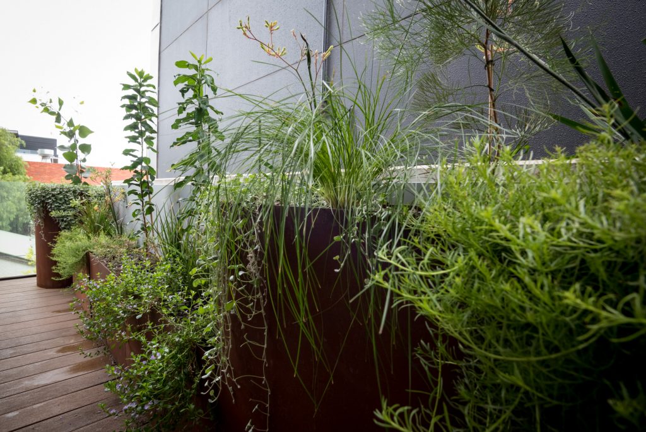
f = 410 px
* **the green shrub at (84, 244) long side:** 53 centimeters
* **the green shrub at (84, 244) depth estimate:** 261 centimeters
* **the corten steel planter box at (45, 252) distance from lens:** 313 centimeters
